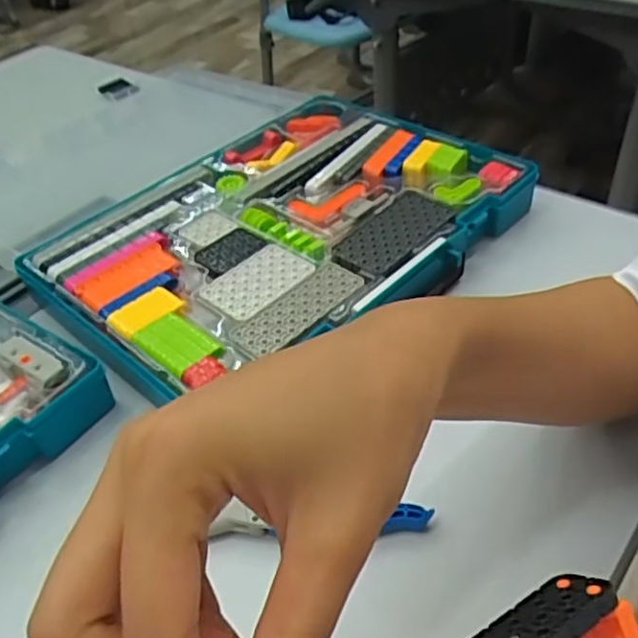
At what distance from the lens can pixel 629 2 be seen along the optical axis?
0.95 meters

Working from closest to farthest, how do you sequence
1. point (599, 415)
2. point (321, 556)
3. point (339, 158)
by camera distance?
point (321, 556) < point (599, 415) < point (339, 158)

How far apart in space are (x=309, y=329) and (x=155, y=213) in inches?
7.69

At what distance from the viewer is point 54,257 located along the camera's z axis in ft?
1.70

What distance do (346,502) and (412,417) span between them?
0.03 m

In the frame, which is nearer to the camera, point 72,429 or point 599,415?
point 599,415

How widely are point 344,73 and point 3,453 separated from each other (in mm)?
1969

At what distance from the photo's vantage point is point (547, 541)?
1.186ft

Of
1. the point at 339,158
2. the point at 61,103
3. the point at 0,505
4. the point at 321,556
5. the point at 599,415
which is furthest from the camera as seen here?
the point at 61,103

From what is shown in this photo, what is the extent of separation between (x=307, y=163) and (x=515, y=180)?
0.18 metres

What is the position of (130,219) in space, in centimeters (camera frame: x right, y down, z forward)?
(-15.6, -8.2, 54.8)

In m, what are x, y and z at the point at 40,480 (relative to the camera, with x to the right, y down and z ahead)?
(-0.175, 0.101, 0.415)

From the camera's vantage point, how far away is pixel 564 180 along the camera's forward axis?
5.744 feet

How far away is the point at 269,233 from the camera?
20.49 inches

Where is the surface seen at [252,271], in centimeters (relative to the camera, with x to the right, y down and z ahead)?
(-4.9, -3.5, 48.4)

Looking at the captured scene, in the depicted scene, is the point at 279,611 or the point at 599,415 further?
the point at 599,415

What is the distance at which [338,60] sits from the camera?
2.08 metres

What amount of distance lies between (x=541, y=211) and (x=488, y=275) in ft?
0.27

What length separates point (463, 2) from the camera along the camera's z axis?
1088 millimetres

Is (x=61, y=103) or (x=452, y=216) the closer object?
(x=452, y=216)

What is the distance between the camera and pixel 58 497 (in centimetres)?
41.2

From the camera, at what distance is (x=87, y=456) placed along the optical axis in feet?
1.41

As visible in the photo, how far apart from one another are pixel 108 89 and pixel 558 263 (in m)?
0.57
